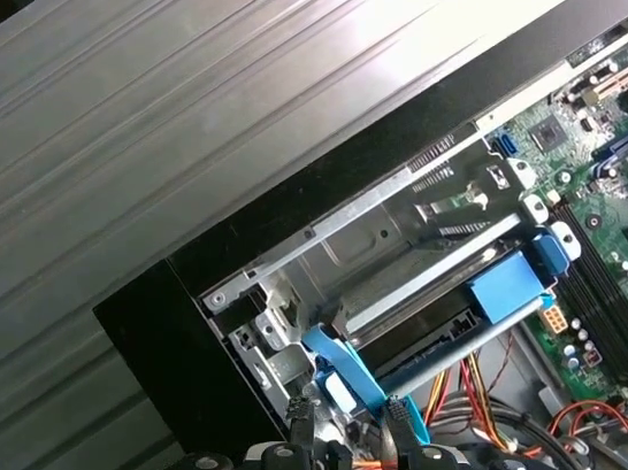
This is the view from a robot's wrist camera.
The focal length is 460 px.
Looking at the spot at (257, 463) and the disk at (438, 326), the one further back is the disk at (438, 326).
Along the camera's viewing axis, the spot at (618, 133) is 13.2 in out.
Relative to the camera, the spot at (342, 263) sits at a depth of 13.5 in.
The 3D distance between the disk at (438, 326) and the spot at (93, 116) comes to 11.7 in.
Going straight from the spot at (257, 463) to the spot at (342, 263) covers 9.4 in.
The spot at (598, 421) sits 12.8 in from the camera.
